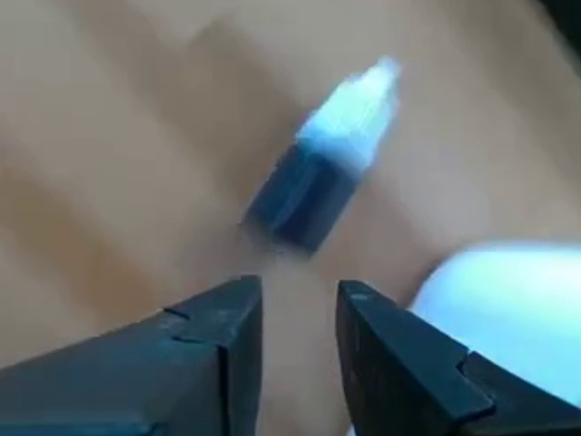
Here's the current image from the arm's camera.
Tell me the distance from the viewpoint to pixel (100, 190).
Answer:
Around 12.5 centimetres.
how far away is pixel (163, 137) from the camera in this shot
Answer:
Around 12.9 centimetres.
Need the farther of pixel (512, 48) and pixel (112, 146) from the camera.
Answer:
Pixel (512, 48).
How far is pixel (450, 135) away from pixel (163, 137)?
Answer:
Around 7.4 centimetres.
Estimate the camera's range to pixel (388, 217).
Answer:
Around 14.8 centimetres.
